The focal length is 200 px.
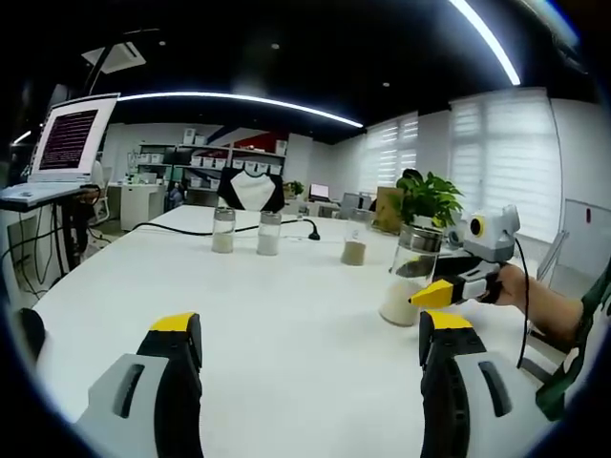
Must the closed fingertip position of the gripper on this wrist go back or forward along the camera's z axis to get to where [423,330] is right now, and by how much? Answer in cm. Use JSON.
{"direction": "back", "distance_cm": 3.1}

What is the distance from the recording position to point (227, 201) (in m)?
1.160

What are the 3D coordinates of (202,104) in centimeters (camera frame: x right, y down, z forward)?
(-255.2, -286.6, 355.0)

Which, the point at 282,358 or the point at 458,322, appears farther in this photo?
the point at 282,358

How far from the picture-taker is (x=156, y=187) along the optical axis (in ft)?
8.778

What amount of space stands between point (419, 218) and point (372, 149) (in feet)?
11.336

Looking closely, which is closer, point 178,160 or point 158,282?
point 158,282

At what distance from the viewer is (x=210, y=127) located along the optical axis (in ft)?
13.923

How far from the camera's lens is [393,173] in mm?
3267

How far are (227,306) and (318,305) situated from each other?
114mm

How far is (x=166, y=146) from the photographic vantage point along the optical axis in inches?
148.93

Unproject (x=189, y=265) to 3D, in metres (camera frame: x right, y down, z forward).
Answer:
(-0.203, 0.065, 0.284)

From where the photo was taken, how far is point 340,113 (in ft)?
12.358

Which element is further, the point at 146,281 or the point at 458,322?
the point at 146,281

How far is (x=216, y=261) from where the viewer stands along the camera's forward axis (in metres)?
0.325

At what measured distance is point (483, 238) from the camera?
0.615 feet

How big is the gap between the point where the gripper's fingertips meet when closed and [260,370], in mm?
75

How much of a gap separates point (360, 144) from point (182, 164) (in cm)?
378.9

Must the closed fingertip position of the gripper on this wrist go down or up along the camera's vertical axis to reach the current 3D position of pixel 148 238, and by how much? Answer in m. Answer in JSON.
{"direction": "up", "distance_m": 0.024}

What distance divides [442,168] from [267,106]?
3823 millimetres

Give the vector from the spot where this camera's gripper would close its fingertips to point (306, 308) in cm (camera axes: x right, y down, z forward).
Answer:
(-0.4, 5.2, 11.2)

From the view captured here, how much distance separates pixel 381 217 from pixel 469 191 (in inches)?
72.98

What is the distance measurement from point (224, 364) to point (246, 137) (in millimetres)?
5306

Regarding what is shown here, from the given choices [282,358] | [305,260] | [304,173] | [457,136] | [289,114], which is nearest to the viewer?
[282,358]

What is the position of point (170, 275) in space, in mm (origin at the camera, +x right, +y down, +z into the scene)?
(-208, 71, 236)

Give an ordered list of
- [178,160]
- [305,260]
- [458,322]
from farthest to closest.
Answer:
[178,160] → [305,260] → [458,322]

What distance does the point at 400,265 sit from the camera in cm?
20.7
